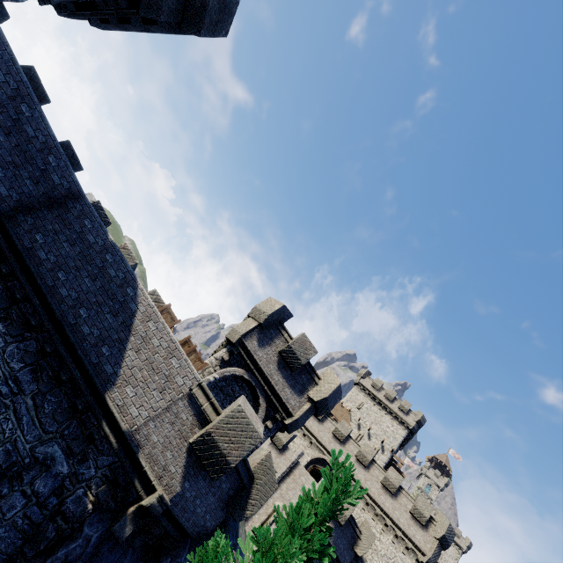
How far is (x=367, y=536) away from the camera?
2233cm

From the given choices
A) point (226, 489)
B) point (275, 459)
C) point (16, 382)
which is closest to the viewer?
point (16, 382)

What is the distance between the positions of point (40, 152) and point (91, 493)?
10.8 meters

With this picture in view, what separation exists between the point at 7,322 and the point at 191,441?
6782mm

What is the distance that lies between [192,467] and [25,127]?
12.1 m

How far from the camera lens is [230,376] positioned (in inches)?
587

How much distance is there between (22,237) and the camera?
9367 millimetres

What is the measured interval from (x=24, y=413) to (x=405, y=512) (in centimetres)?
3046

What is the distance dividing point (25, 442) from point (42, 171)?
28.1 ft

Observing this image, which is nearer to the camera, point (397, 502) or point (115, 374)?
point (115, 374)

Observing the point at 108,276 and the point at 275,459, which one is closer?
the point at 108,276

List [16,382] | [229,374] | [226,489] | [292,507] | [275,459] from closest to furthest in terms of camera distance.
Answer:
[292,507] < [16,382] < [226,489] < [229,374] < [275,459]

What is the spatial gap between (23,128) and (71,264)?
14.9ft

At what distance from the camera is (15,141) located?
909cm

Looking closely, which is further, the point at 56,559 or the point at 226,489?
the point at 226,489

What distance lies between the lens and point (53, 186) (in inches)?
394

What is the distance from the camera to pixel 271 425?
1411cm

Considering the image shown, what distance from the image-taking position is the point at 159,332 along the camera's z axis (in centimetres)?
973

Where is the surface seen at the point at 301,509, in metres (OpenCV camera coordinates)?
(0.38, 4.43, 5.47)

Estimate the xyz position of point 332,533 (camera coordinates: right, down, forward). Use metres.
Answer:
(3.89, 19.04, 21.27)

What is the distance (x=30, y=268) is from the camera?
356 inches

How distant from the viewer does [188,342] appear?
13.8 meters

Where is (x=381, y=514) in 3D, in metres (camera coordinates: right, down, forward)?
(8.96, 20.88, 25.27)
